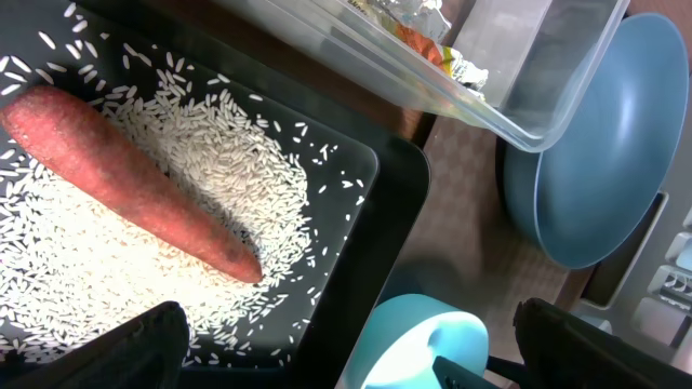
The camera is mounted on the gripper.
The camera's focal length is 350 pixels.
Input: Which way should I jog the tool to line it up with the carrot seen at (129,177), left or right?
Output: It's left for the carrot seen at (129,177).
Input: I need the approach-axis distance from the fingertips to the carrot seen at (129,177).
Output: Roughly 6.0 cm ahead of the tips.
